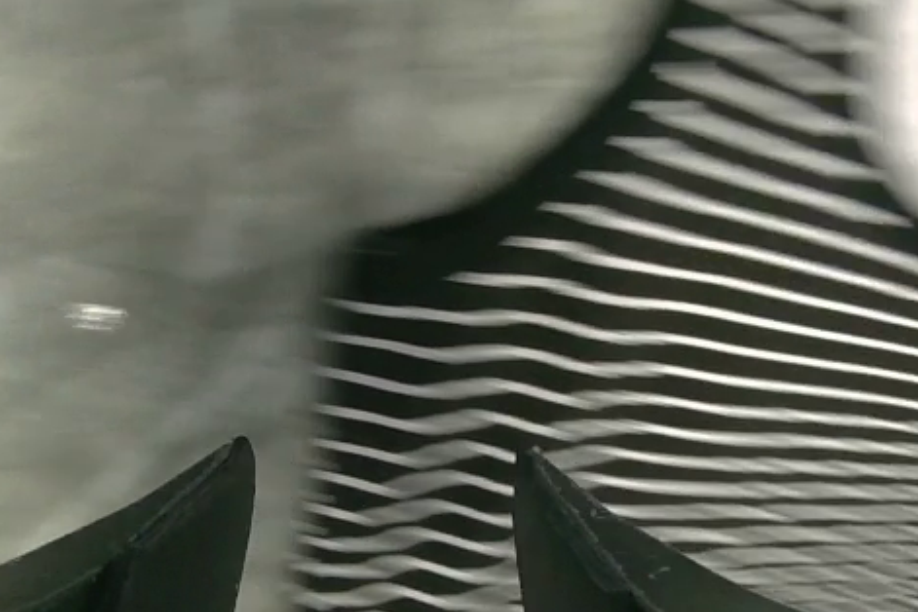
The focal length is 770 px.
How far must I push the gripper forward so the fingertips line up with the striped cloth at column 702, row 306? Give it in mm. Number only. 73
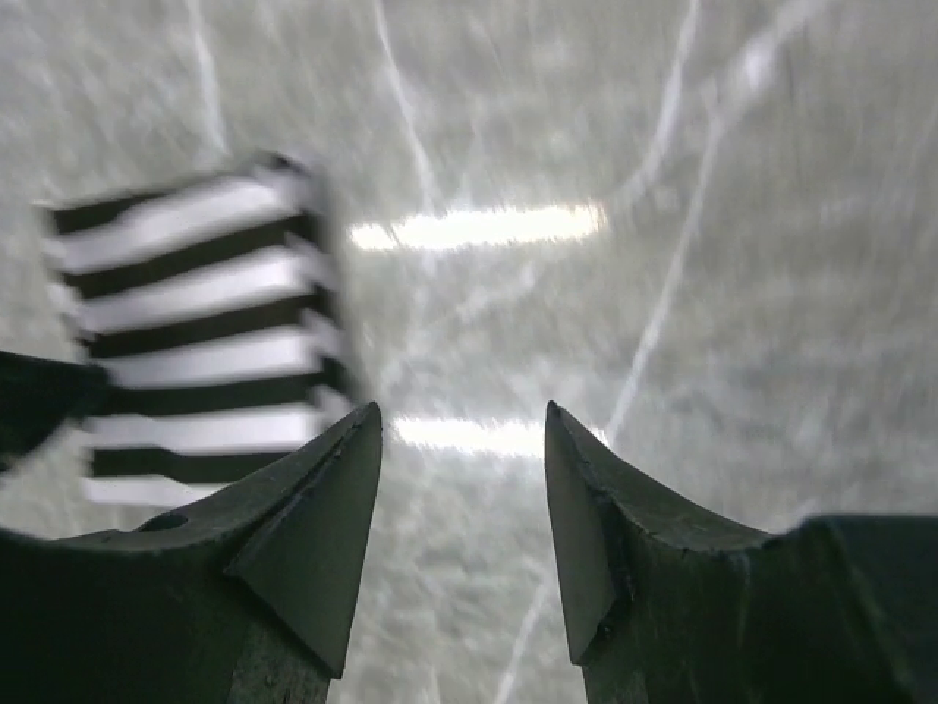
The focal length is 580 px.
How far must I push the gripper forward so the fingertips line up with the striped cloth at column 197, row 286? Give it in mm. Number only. 154
